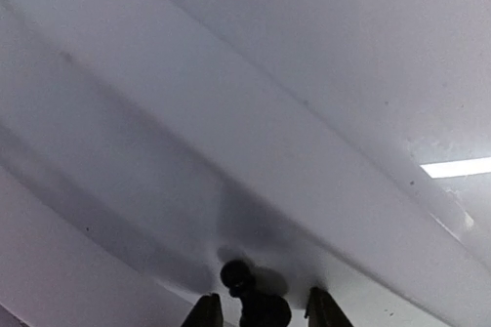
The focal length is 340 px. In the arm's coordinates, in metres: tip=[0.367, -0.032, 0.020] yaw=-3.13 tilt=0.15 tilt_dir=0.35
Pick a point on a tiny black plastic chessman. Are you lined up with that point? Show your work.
Tiny black plastic chessman: at (266, 314)
Going straight down, the gripper lands at: (265, 308)
Offset right in the picture ≈ 0.001 m
Offset up in the picture ≈ 0.006 m
Picture right, in the arm's axes = (cos(yaw), sin(yaw)) = (cos(-3.13), sin(-3.13)) = (-1.000, -0.012)
Picture up, in the arm's axes = (-sin(yaw), cos(yaw)) = (0.012, -1.000)
Move = offset right × picture right + offset up × picture up = 0.001 × (-1.000, -0.012) + 0.006 × (0.012, -1.000) = (-0.001, -0.006) m
New position = tip + move = (0.367, -0.032) + (-0.001, -0.006) = (0.366, -0.038) m
Distance to move = √((-0.001)² + (-0.006)²) = 0.006 m
Lined up (within 0.02 m)? 0.006 < 0.02, so yes
